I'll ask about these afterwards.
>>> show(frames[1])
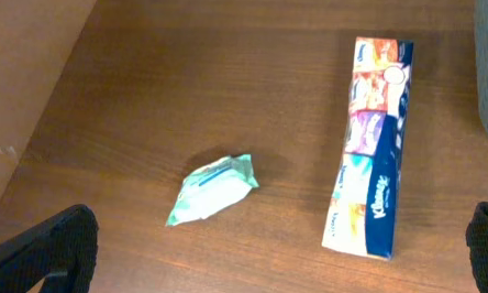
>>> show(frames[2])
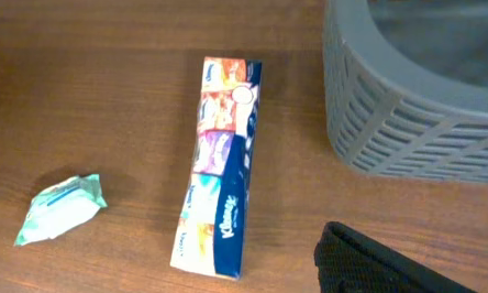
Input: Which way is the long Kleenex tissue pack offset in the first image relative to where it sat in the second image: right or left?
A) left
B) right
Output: B
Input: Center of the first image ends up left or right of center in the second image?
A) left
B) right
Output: A
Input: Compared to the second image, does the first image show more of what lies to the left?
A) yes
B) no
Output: A
